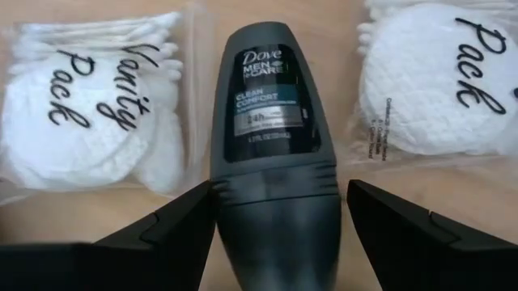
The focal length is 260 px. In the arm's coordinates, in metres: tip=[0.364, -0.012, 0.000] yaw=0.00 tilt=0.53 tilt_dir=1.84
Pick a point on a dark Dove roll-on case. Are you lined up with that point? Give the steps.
Dark Dove roll-on case: pixel (275, 138)
Going straight down, the gripper lands at: (285, 193)
Gap right in the picture ≈ -0.001 m
Gap up in the picture ≈ 0.019 m
Picture right, in the arm's axes = (cos(yaw), sin(yaw)) = (cos(0.00), sin(0.00)) = (1.000, 0.000)
Picture up, in the arm's axes = (-sin(yaw), cos(yaw)) = (0.000, 1.000)
Move = gap right × picture right + gap up × picture up = -0.001 × (1.000, 0.000) + 0.019 × (0.000, 1.000) = (-0.001, 0.019) m
Goal = tip + move = (0.364, -0.012) + (-0.001, 0.019) = (0.363, 0.007) m
Length of the move = √((-0.001)² + 0.019²) = 0.019 m
Lined up (within 0.02 m)? 0.019 < 0.02, so yes
